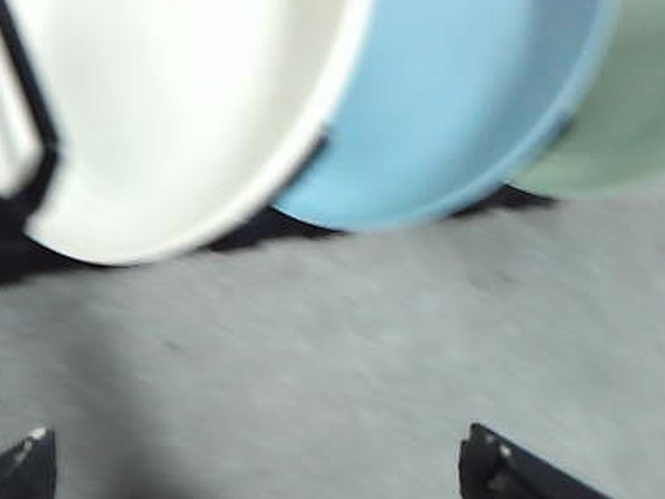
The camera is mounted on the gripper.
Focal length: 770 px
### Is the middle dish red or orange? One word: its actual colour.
Blue

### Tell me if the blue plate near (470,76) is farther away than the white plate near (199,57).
yes

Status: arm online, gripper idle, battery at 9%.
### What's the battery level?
9%

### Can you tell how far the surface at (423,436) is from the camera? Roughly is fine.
15 inches

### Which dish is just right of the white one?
the blue dish

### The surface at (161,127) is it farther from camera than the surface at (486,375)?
no

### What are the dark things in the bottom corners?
They are the gripper's fingertips.

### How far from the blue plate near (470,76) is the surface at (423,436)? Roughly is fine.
7 inches

